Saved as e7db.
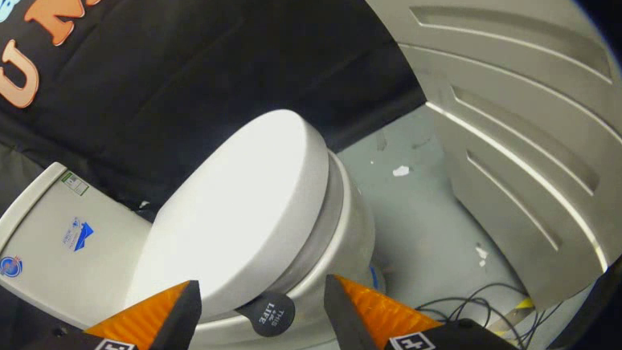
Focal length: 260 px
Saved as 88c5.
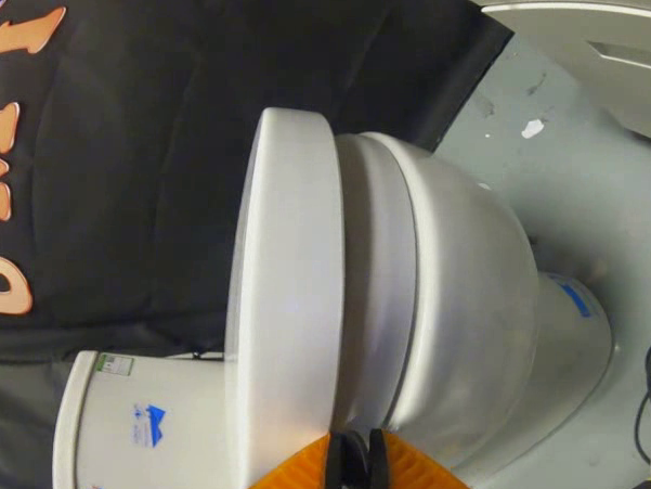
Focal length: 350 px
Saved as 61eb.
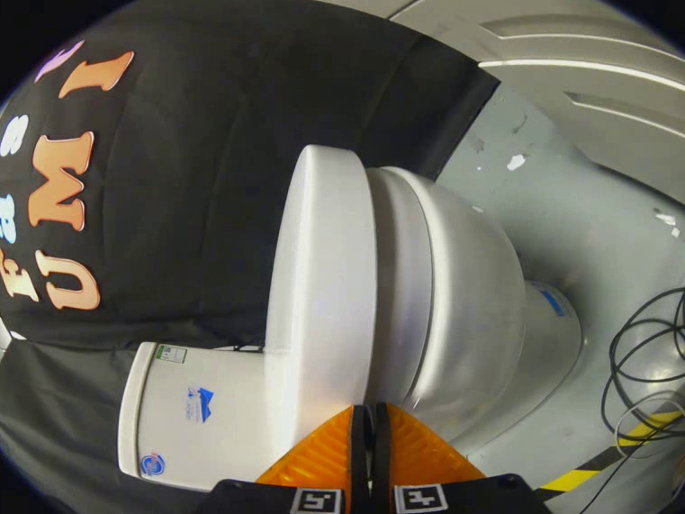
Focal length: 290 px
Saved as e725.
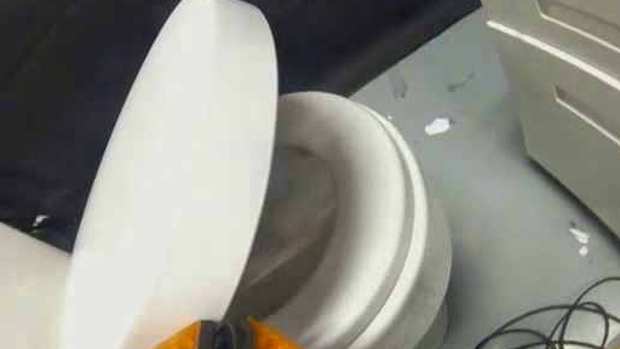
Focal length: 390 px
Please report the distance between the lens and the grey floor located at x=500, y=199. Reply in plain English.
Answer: 687 millimeters, roughly.
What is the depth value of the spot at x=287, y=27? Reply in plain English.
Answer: I'd say 1009 millimeters.
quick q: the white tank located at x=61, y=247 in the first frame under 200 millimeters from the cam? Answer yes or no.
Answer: no
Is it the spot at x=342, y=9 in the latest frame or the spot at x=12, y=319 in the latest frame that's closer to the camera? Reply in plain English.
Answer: The spot at x=12, y=319 in the latest frame.
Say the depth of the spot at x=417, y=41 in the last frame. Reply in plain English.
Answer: Its depth is about 1160 millimeters.
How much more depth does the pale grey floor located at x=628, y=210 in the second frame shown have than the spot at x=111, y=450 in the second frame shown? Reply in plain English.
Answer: About 53 millimeters.
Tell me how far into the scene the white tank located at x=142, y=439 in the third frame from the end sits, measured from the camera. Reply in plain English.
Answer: The camera is 384 millimeters from the white tank located at x=142, y=439 in the third frame from the end.
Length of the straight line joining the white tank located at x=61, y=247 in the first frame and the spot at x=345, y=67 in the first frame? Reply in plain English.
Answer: Roughly 1179 millimeters.
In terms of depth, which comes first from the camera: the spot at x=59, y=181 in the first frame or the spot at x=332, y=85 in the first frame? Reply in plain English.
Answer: The spot at x=59, y=181 in the first frame sits closer.
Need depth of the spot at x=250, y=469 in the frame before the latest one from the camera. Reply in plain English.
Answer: 325 millimeters from the camera.
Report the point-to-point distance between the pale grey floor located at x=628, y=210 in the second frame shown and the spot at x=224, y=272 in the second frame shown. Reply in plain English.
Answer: Best guess: 1201 millimeters.
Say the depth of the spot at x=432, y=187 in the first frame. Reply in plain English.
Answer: That's 746 millimeters.
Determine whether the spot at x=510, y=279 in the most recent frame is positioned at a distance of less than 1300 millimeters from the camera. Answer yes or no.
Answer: yes
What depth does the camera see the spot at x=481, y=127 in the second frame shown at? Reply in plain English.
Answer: 849 millimeters or so.
